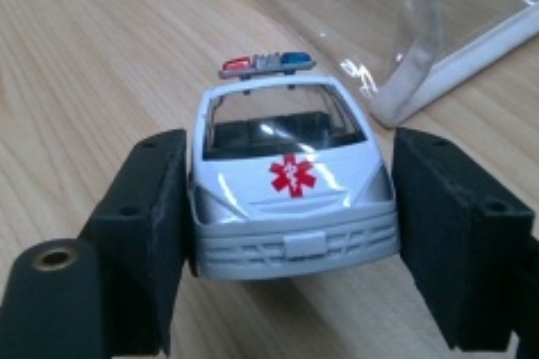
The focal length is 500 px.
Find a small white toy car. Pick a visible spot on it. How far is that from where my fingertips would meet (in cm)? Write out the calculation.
Where the fingertips would meet: pixel (288, 160), depth ≈ 11.2 cm
Small white toy car: pixel (292, 189), depth ≈ 8.5 cm
Forward = object depth - fingertip depth = 8.5 - 11.2 = -2.7 cm
Right of the fingertips ≈ -0.2 cm
Down from the fingertips ≈ 0.3 cm
Distance = sqrt(forward^2 + right^2 + down^2) = sqrt((-2.7)^2 + (-0.2)^2 + 0.3^2) = 2.7 cm
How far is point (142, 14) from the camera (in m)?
0.205
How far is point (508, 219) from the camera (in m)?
0.068
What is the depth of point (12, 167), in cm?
15.8
